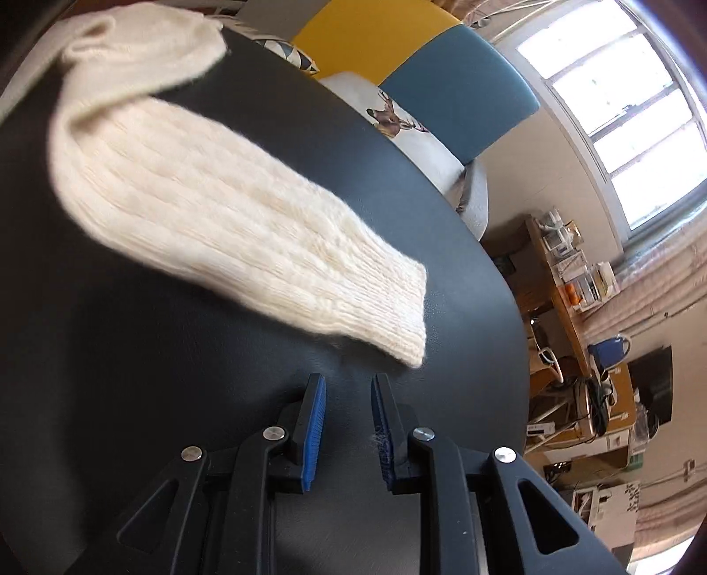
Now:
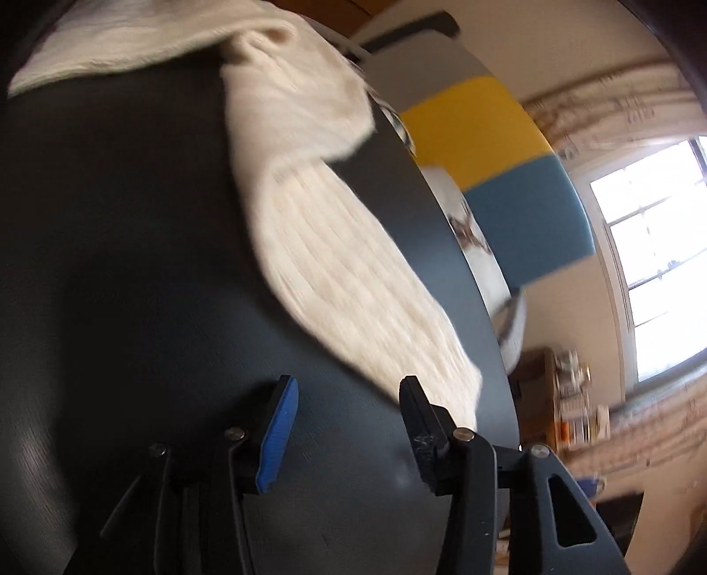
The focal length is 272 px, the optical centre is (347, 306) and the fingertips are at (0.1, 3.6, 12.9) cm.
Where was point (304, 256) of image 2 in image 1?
[110, 181]
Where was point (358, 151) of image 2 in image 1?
[204, 75]
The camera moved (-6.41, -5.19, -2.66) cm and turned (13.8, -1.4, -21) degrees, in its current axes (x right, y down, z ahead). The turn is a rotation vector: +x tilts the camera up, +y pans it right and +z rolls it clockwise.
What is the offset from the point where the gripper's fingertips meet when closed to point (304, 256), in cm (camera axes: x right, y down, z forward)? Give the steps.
In image 1: (110, 181)
Lens distortion: too large to triangulate
Depth ≈ 14.3 cm
Right of the camera = (x − centre x) × depth ÷ focal length = (304 − 347) × 14.3 ÷ 272 = -2.3 cm
Down from the camera = (y − centre y) × depth ÷ focal length = (256 − 306) × 14.3 ÷ 272 = -2.6 cm
From the fingertips = (right, down, depth) − fingertips = (-2.3, -2.6, 14.3) − (0.1, 3.6, 12.9) = (-2.4, -6.2, 1.4) cm
Between the fingers? no
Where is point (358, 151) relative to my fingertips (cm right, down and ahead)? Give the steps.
In image 1: (204, 75)
Lens distortion: too large to triangulate
Depth ≈ 25.4 cm
Right of the camera ≈ 1.2 cm
Down from the camera ≈ -16.5 cm
From the fingertips = (right, down, depth) − fingertips = (1.2, -16.5, 25.4) − (0.1, 3.6, 12.9) = (1.1, -20.1, 12.5) cm
Between the fingers? no
